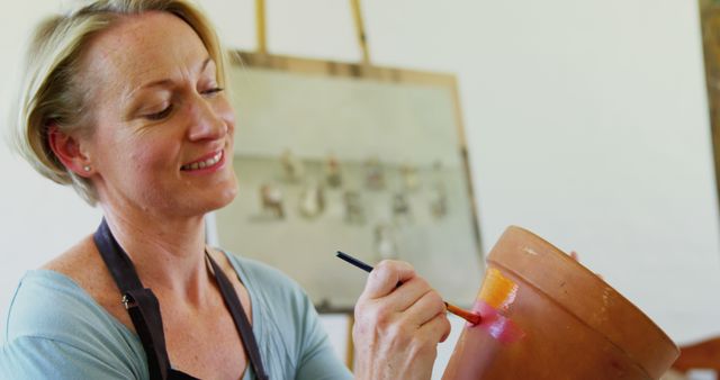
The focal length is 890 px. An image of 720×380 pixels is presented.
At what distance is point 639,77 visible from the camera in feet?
11.8

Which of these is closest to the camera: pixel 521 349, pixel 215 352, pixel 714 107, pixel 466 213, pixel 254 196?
pixel 521 349

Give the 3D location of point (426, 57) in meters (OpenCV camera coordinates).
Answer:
(0.22, -0.44, 2.94)

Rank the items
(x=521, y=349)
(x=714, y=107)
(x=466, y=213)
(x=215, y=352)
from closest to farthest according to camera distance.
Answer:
(x=521, y=349), (x=215, y=352), (x=466, y=213), (x=714, y=107)

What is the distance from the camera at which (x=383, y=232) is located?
2658mm

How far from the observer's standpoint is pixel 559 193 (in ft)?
10.9

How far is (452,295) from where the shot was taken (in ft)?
9.09

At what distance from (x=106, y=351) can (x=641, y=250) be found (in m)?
2.75

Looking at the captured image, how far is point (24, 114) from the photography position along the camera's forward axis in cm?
127

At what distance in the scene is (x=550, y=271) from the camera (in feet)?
3.48

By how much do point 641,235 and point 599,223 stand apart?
9.1 inches

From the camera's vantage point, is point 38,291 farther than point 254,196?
No

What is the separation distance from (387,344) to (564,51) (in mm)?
2474

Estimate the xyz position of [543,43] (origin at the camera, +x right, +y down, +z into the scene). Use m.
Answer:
(0.69, -0.55, 3.33)

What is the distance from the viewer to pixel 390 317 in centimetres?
113

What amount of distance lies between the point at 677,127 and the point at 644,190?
35 centimetres

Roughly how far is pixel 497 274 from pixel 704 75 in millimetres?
2985

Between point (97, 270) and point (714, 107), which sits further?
point (714, 107)

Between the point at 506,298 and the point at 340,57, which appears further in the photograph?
the point at 340,57

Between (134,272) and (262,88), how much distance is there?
1.23m

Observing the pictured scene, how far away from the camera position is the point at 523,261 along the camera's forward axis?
1091 millimetres

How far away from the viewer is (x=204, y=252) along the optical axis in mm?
1425

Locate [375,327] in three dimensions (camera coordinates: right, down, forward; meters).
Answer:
(0.02, 0.18, 1.14)
